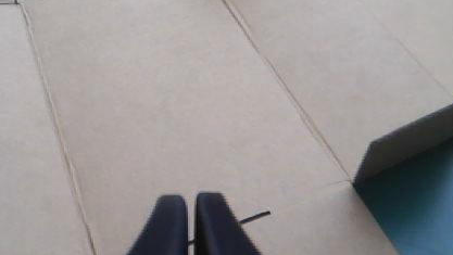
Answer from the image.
(1) Could you work out how far sideways the hand needs to shift to line up with the box near column 170, row 74, in centimetres?
Solution: Left 1.3 cm.
(2) How far forward until the jaws are level with the box near column 170, row 74, in centimetres?
Solution: 31.3 cm.
